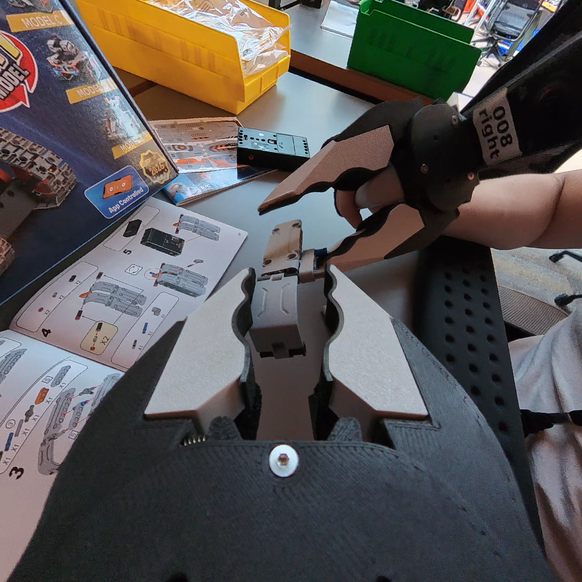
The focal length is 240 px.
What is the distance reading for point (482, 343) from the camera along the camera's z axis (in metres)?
0.248

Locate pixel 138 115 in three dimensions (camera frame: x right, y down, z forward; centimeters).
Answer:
(-14.8, -17.1, 23.7)

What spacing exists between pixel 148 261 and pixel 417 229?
0.808 feet

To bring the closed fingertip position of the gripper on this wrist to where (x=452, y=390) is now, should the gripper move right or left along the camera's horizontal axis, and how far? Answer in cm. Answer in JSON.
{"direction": "right", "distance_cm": 4.5}

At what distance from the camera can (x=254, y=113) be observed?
44.4 cm

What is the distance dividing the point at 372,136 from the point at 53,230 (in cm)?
24.8

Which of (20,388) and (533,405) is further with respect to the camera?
(533,405)

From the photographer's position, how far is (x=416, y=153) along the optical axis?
0.166m

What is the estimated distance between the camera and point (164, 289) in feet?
0.757

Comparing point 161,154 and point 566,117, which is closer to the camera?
point 566,117

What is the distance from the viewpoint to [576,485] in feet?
0.626

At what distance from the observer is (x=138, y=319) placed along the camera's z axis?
0.209 metres

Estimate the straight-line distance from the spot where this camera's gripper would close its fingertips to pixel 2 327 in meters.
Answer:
0.235

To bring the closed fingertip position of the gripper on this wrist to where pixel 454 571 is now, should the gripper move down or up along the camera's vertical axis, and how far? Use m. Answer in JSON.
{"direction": "down", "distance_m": 0.057}

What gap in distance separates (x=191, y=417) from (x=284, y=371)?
0.529 feet

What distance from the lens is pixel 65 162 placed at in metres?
0.194

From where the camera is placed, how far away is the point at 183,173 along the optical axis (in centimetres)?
32.0

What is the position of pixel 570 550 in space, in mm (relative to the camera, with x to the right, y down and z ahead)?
(210, 196, 184)

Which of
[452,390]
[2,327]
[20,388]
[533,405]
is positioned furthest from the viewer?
[533,405]

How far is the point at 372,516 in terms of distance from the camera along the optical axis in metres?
0.043

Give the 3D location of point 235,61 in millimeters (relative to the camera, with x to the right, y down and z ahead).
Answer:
(-82, -338, 360)

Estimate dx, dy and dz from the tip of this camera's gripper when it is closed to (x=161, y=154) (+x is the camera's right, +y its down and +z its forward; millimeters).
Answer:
(-135, -129, 104)

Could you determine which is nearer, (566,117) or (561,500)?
(566,117)

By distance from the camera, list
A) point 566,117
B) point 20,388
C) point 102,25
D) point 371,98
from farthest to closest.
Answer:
point 371,98 → point 102,25 → point 20,388 → point 566,117

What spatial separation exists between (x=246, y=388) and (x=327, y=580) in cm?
4.3

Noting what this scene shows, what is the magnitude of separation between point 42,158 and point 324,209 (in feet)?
0.933

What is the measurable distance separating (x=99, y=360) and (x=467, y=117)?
330 mm
